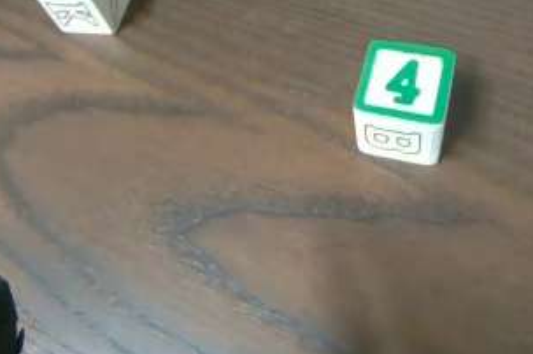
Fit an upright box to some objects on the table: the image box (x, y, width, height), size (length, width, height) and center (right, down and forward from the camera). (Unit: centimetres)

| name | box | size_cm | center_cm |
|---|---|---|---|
| white block | [354, 40, 102, 125] | [3.2, 2.9, 3.0] | [4.8, -2.3, 19.7] |

